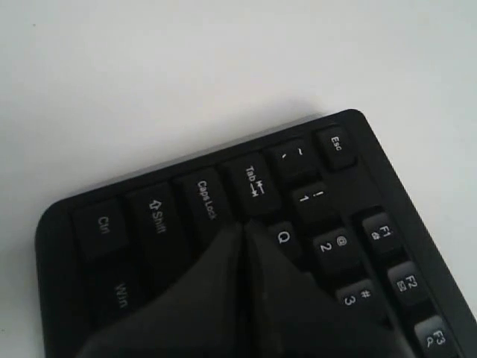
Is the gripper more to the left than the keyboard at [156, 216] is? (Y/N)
N

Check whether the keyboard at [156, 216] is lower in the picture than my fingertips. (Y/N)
N.

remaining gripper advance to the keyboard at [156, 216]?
About 1.9 cm along the axis.

